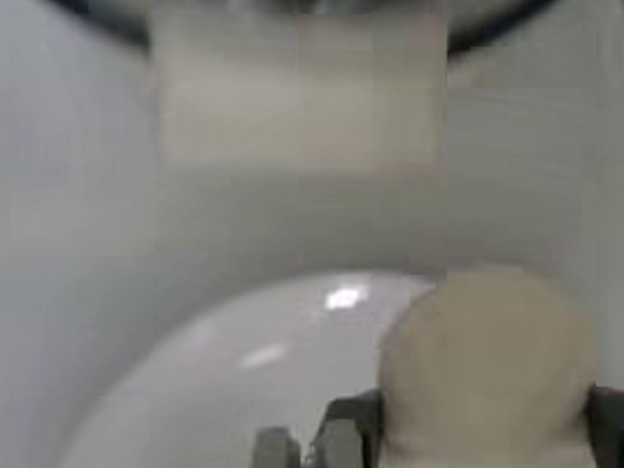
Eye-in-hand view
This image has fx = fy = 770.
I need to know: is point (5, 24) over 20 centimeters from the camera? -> yep
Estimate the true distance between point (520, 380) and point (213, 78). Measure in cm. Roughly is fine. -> 12 centimeters
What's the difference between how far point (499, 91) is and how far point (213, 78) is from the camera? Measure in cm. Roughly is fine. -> 20 centimeters
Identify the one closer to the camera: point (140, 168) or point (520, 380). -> point (520, 380)
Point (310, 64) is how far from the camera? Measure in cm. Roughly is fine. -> 22 centimeters
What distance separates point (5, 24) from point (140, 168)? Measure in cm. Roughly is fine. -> 10 centimeters
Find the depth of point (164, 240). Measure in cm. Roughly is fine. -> 42 centimeters
